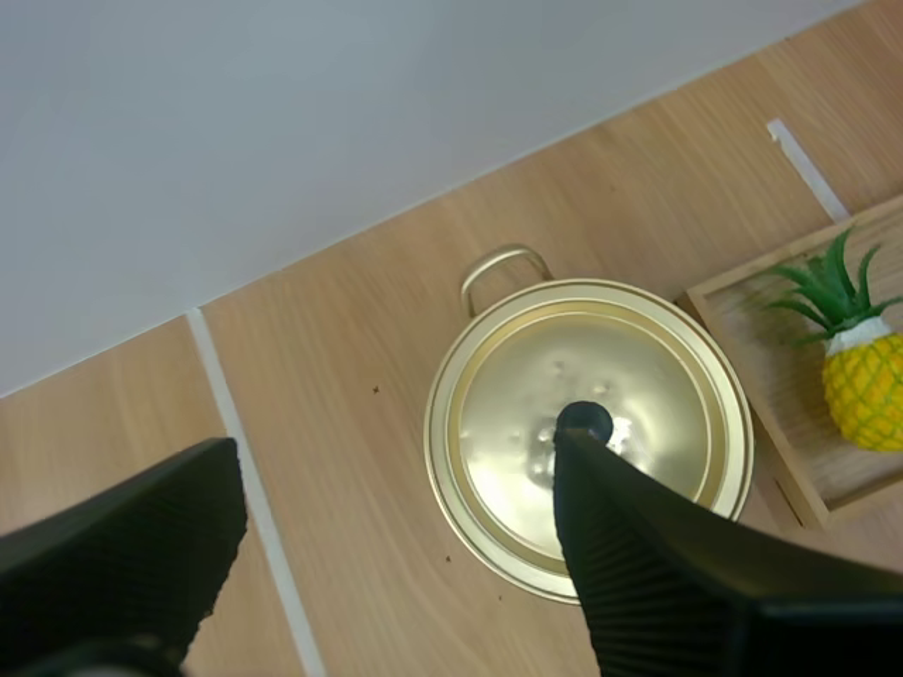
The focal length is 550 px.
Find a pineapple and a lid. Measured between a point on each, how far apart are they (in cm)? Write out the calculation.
Pineapple: pixel (861, 382), depth ≈ 29.5 cm
Lid: pixel (621, 367), depth ≈ 29.6 cm
Difference across the image ≈ 13.1 cm
Depth difference = 29.6 − 29.5 = 0.1 cm
Straight-line distance = √(difference across the image² + depth difference²) = √(13.1² + 0.1²) = 13.1 cm
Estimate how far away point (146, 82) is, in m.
0.229
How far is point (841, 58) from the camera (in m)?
0.403
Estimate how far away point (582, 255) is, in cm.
38.9
